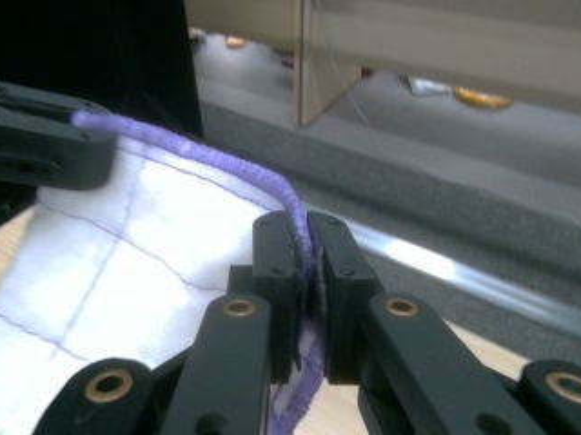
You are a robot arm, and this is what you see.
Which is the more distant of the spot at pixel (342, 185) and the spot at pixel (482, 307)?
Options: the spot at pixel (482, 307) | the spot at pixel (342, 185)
the spot at pixel (342, 185)

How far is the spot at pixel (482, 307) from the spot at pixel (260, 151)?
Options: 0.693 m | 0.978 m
0.978 m

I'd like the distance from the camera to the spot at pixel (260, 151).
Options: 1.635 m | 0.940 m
1.635 m

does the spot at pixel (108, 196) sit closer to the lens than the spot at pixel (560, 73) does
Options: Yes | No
Yes

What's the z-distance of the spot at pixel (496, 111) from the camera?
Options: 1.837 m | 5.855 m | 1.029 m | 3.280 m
1.837 m

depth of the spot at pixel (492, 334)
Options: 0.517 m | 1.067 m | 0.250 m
1.067 m

